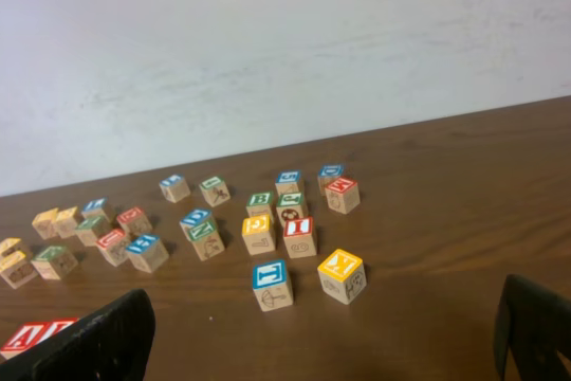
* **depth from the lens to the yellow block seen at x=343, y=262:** 30.5 cm
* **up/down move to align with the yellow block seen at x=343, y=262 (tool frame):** Down 11.5 cm
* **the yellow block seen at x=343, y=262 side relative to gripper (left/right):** Right
